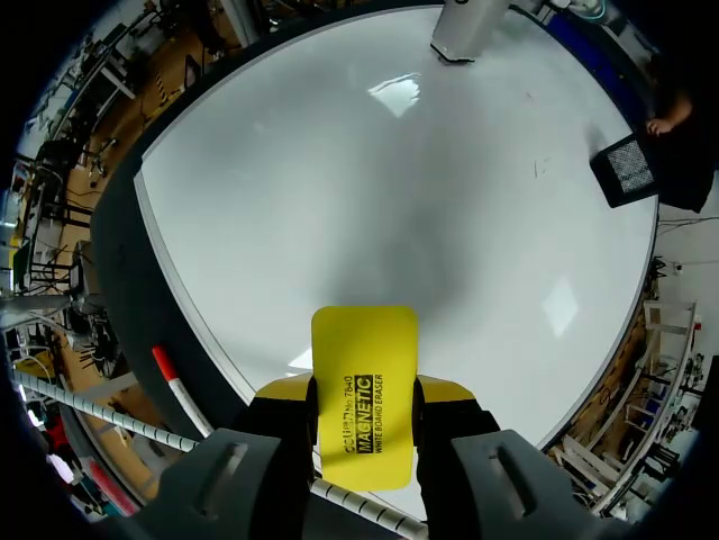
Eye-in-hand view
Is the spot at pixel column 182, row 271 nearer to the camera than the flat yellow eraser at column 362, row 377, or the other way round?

The flat yellow eraser at column 362, row 377

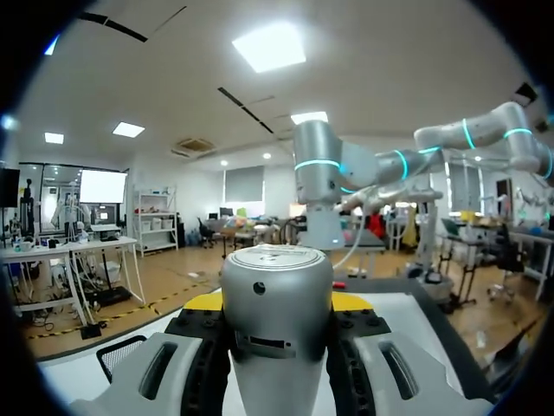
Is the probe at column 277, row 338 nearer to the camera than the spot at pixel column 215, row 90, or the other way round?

The probe at column 277, row 338

